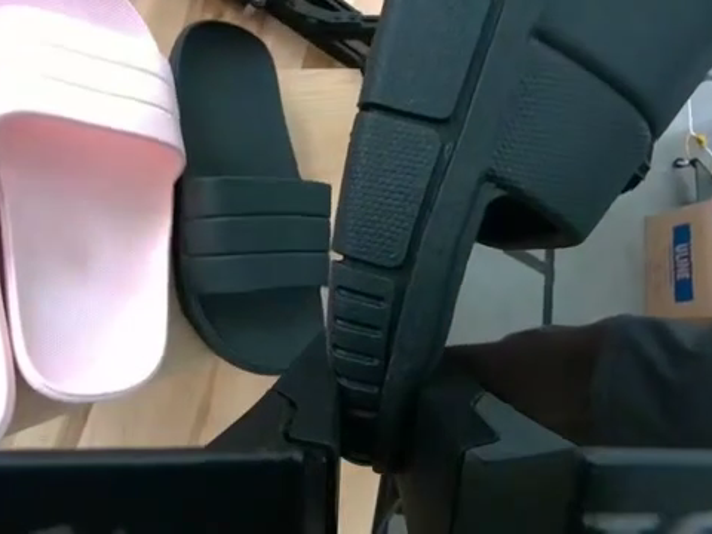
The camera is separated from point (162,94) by 10 inches.
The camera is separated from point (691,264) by 106 inches.
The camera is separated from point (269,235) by 11 inches.
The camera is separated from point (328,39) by 23 inches.
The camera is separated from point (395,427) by 3 inches.
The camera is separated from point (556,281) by 89 inches.
